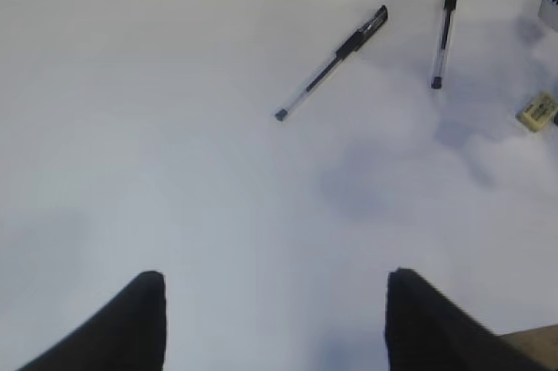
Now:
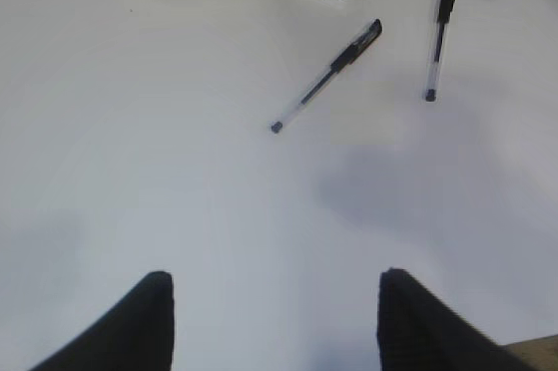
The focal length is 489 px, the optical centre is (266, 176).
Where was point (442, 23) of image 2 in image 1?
[449, 10]
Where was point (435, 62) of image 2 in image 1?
[442, 49]
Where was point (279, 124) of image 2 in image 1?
[284, 111]
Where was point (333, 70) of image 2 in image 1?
[339, 57]
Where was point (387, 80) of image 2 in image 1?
[393, 67]
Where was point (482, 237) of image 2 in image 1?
[487, 226]
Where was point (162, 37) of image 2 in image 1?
[165, 24]
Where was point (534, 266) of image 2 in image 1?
[539, 255]
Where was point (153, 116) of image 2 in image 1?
[157, 103]
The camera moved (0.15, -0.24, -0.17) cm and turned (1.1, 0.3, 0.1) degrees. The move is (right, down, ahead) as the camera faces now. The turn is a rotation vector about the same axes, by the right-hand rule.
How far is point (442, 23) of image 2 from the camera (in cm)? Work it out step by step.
Same point in image 1: (449, 10)
Lens distortion: small
Without the rotation = (449, 10) rotated by (-1.1, -0.3, -0.1) degrees = (445, 20)
Disparity in x = 445 − 442 = 3 px, too small to triangulate
Depth by eye ≈ 47.3 cm
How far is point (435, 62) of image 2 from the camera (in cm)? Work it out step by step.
Same point in image 1: (442, 49)
Lens distortion: small
Without the rotation = (442, 49) rotated by (-1.1, -0.3, -0.1) degrees = (438, 59)
Disparity in x = 438 − 435 = 3 px, too small to triangulate
Depth by eye ≈ 46.3 cm
